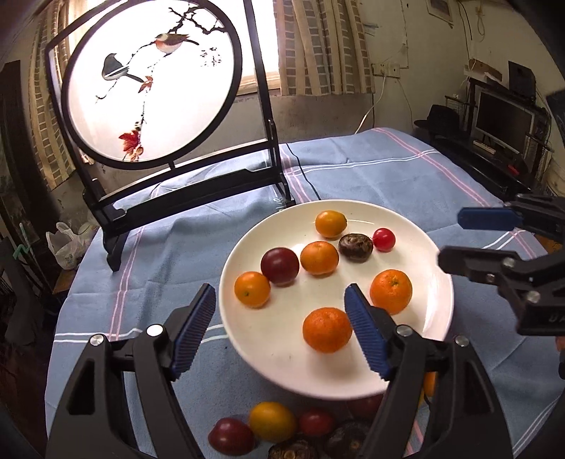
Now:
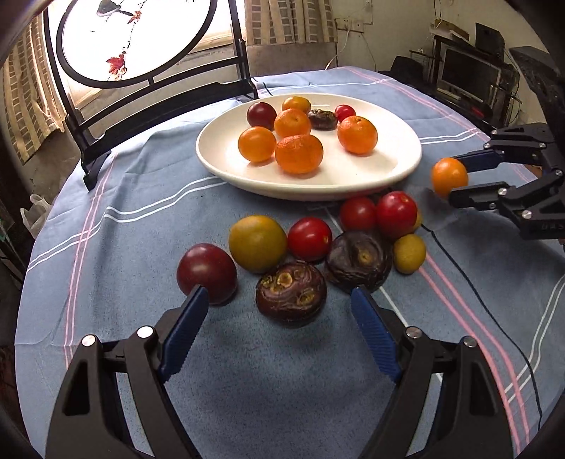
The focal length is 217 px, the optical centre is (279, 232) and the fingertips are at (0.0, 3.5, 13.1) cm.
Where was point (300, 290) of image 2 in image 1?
out of view
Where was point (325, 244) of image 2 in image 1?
[328, 430]
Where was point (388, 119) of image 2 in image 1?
[428, 251]
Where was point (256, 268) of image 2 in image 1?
[270, 441]
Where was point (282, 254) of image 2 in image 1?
[291, 431]
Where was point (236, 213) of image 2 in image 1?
[258, 378]
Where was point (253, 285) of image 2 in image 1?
[267, 448]
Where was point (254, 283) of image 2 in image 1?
[267, 446]
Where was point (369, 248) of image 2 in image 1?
[360, 437]
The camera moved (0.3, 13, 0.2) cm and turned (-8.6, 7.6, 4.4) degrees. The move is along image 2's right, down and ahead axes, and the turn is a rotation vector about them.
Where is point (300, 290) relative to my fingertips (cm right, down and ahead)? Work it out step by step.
Match in image 1: out of view, so can't triangulate
Depth by eye ≈ 11.6 cm
Right of the camera = (x − centre x) × depth ÷ focal length = (300 − 279) × 11.6 ÷ 217 = 1.1 cm
Down from the camera = (y − centre y) × depth ÷ focal length = (290 − 232) × 11.6 ÷ 217 = 3.1 cm
Offset = (right, down, depth) − fingertips = (1.1, 3.1, 11.6) − (0.0, 3.5, 13.1) = (1.1, -0.4, -1.5) cm
If I closed now, would that point be between the fingertips? yes
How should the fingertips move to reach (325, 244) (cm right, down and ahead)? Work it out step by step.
Match in image 1: (328, 430)
Lens distortion: too large to triangulate
Depth by eye ≈ 13.8 cm
Right of the camera = (x − centre x) × depth ÷ focal length = (325 − 279) × 13.8 ÷ 217 = 2.9 cm
Down from the camera = (y − centre y) × depth ÷ focal length = (244 − 232) × 13.8 ÷ 217 = 0.8 cm
Offset = (right, down, depth) − fingertips = (2.9, 0.8, 13.8) − (0.0, 3.5, 13.1) = (2.9, -2.7, 0.7) cm
If I closed now, would that point be between the fingertips? no
